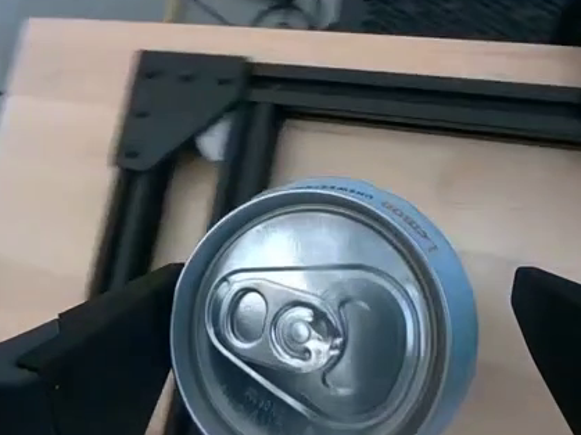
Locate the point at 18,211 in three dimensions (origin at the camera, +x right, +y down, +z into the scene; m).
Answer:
(-0.157, -0.004, 0.264)

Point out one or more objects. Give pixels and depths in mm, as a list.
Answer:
- black frame rail (418, 101): 193 mm

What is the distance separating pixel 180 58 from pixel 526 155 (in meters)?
0.17

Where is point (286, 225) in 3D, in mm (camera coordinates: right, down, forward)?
(-1, 2, 98)

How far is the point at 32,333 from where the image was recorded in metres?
0.07

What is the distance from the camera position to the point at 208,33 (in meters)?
0.24

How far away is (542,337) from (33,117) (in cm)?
28.9

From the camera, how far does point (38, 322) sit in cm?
24.7

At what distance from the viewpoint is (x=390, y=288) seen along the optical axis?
0.09 metres

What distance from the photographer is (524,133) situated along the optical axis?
182mm

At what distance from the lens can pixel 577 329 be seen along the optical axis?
0.08 metres

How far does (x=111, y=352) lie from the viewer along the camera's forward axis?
75mm

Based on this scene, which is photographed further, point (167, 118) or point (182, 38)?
point (182, 38)

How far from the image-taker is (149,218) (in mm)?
227

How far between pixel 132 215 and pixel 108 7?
1.41 metres

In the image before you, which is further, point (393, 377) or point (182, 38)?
point (182, 38)

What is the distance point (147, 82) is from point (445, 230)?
0.16 m

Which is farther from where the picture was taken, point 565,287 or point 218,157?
point 218,157
